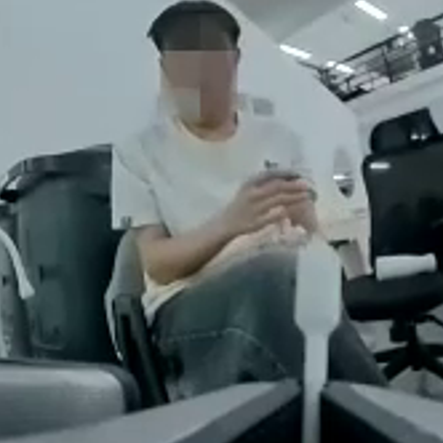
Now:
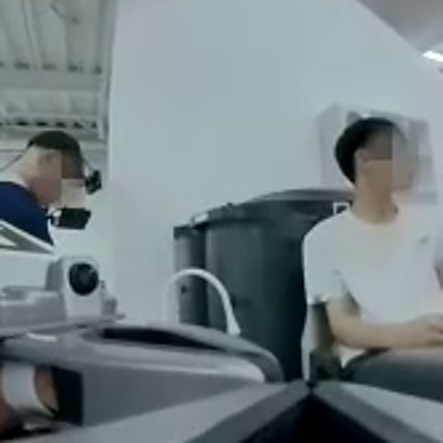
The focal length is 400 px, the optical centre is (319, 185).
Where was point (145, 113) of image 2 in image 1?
out of view
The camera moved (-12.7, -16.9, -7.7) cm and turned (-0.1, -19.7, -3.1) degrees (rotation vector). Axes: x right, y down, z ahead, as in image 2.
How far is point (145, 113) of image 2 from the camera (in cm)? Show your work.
Same point in image 1: out of view, so can't triangulate
Estimated depth ≈ 161.0 cm
